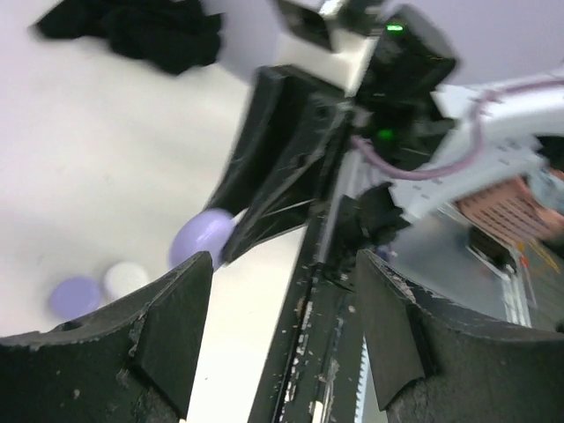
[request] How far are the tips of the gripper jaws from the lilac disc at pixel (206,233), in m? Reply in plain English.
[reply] The straight-line distance between the gripper tips and the lilac disc at pixel (206,233) is 0.076 m.
